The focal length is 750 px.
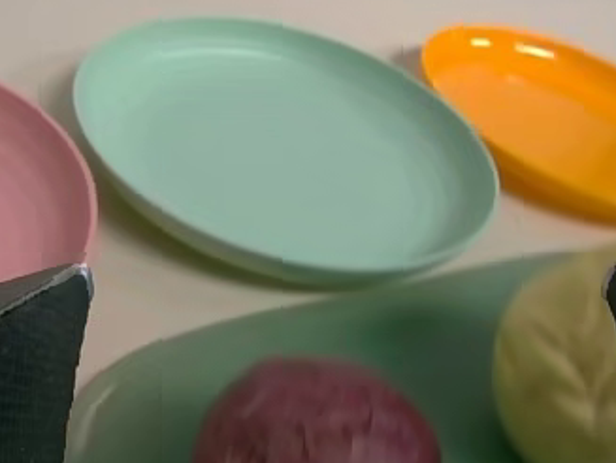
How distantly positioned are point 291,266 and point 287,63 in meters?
0.168

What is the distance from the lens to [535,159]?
40.7 cm

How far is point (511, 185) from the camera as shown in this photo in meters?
0.380

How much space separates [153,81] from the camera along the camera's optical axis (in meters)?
0.347

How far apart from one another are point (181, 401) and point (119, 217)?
0.087 meters

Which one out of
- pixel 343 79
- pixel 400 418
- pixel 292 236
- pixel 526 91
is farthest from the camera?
pixel 526 91

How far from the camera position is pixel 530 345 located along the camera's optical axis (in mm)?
214

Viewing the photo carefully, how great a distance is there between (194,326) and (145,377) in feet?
0.096

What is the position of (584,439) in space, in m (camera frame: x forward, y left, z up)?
(0.205, -0.075, -0.057)

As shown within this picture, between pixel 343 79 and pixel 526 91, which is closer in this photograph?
pixel 343 79

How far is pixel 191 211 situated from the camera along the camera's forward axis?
0.926 ft

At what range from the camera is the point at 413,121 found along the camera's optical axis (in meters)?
0.382

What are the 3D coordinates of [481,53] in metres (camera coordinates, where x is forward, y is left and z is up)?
(0.491, -0.113, 0.117)

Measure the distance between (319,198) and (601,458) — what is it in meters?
0.156

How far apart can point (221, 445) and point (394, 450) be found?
0.038 m

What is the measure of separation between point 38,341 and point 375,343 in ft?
0.621

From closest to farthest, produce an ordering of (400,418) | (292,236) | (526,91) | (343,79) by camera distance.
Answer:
(400,418) → (292,236) → (343,79) → (526,91)

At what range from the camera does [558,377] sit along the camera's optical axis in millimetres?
206

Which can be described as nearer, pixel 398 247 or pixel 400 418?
pixel 400 418

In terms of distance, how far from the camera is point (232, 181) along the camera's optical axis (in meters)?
0.308

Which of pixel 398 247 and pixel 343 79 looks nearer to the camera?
pixel 398 247

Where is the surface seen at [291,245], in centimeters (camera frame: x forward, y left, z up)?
(28.6, 0.7, -0.5)

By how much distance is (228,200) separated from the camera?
29.7 cm
